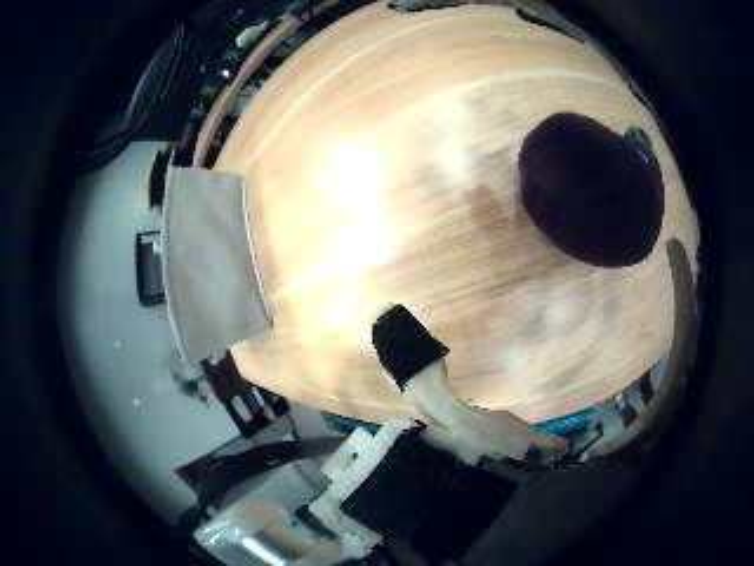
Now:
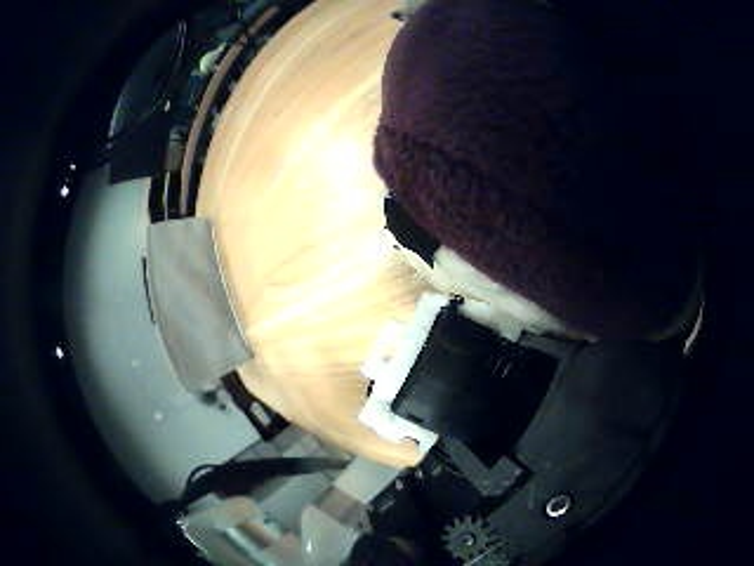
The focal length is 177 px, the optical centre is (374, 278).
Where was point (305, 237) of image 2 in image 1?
[416, 172]
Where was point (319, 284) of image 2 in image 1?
[426, 212]
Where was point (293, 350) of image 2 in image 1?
[356, 298]
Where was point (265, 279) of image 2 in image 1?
[336, 220]
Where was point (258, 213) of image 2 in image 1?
[342, 155]
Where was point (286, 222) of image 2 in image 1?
[390, 161]
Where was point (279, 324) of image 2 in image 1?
[342, 269]
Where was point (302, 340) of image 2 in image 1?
[379, 281]
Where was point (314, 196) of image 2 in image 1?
[432, 143]
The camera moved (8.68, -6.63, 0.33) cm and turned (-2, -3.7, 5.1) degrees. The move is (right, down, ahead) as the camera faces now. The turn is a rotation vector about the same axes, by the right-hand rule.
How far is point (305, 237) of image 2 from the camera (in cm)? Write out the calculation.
Same point in image 1: (416, 172)
Lens distortion: too large to triangulate
Depth by eye: about 12.5 cm
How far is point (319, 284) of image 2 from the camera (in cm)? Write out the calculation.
Same point in image 1: (426, 212)
Lens distortion: small
Without the rotation = (426, 212) rotated by (2, 3.7, -5.1) degrees = (433, 198)
Shift in x = 433 - 319 = 114 px
Pixels from centre = 433 - 374 = 59 px
Depth = (focal length * move right - pixels from centre * move ahead) / shift = (177 * 8.68 - 59 * 0.33) / 114 = (1536.36 - 19.47) / 114 = 1516.89 / 114 = 13.3 cm
